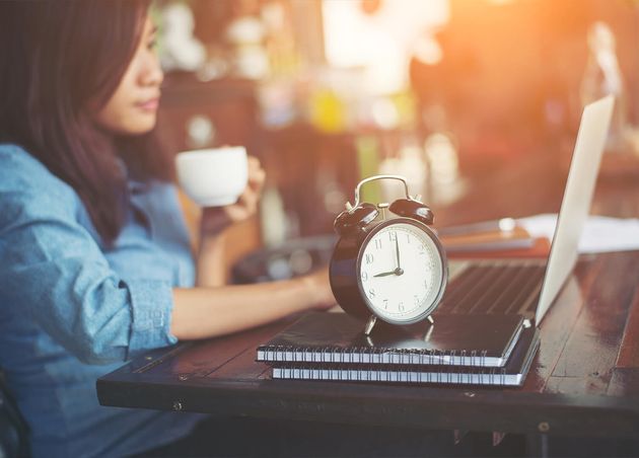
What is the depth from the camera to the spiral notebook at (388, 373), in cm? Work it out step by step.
Opposite edges: (272, 378), (539, 341)
Real size across the view ≈ 27.1 cm
Apparent size = sqrt((539 - 272)^2 + (378 - 341)^2) = 270 px
Focal length ≈ 800 px
Distance from the camera = focal length * real size / apparent size = 800 * 27.1 / 270 = 80.3 cm
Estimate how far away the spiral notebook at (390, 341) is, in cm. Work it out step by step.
Opposite edges: (269, 339), (517, 343)
Real size across the view ≈ 26.1 cm
Apparent size = sqrt((517 - 269)^2 + (343 - 339)^2) = 248 px
Distance from the camera = focal length * real size / apparent size = 800 * 26.1 / 248 = 84.2 cm
